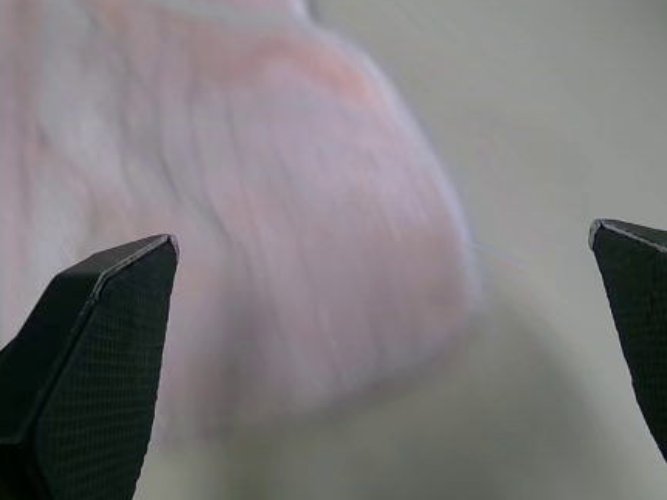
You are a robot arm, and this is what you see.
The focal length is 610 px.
Say the depth of the towel at x=226, y=155.
Options: 373 mm | 724 mm | 1403 mm | 193 mm
193 mm

What is the distance between the towel at x=226, y=155 and the surface at x=277, y=321, measured point to point?
Options: 59 mm | 28 mm
59 mm

Guess how far the surface at x=401, y=250 is from the lens.
Options: 122 mm | 301 mm | 191 mm
191 mm

What distance separates the surface at x=251, y=338 from the surface at x=314, y=380?
Options: 33 mm | 20 mm
20 mm

So how far is the surface at x=245, y=155 from the surface at x=341, y=420?
Options: 89 mm | 149 mm
89 mm

What's the distance from my viewpoint to the surface at x=251, y=338?
Options: 99 mm | 259 mm | 160 mm
160 mm

How far away from the viewer does the surface at x=314, y=380 sit?
Options: 74 mm | 159 mm
159 mm

Say the depth of the surface at x=245, y=155.
Options: 612 mm | 195 mm | 346 mm | 1085 mm
195 mm

